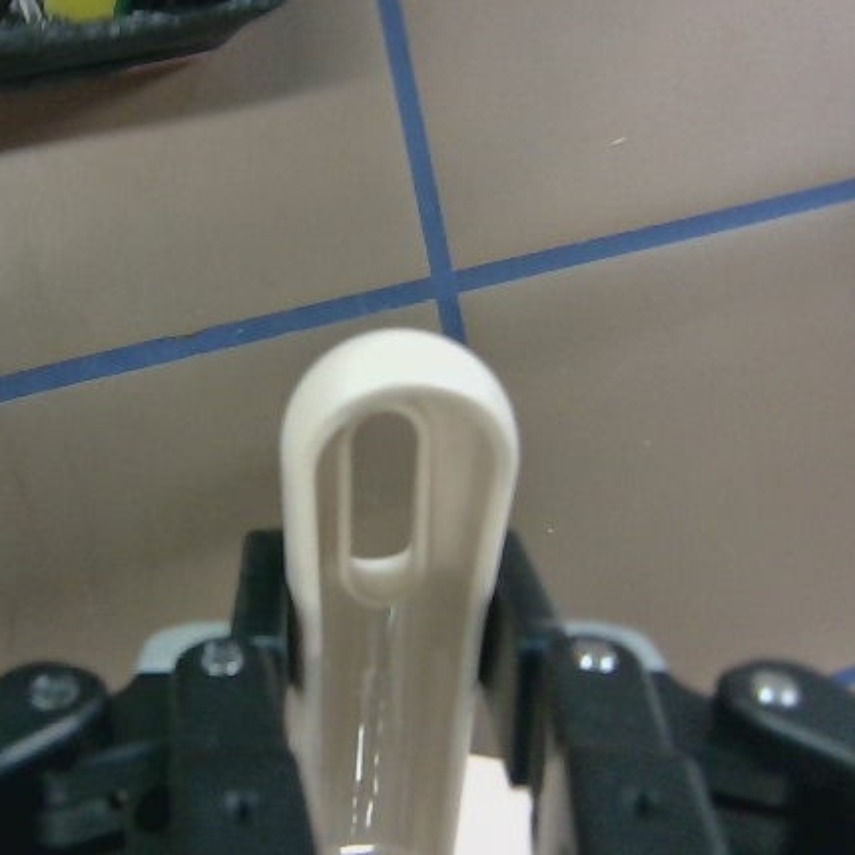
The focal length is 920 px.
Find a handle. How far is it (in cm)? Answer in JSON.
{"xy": [389, 624], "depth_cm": 15.9}
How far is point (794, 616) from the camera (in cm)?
46.6
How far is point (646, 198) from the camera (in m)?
0.434
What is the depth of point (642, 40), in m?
0.430
